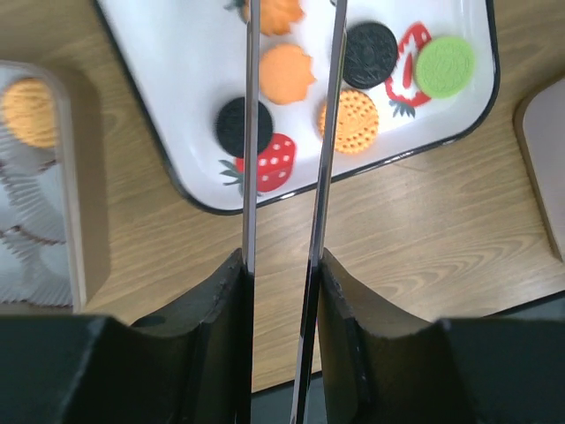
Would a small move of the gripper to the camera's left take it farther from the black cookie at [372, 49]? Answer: yes
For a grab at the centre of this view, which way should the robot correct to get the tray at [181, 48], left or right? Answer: left
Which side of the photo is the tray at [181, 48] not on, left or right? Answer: right
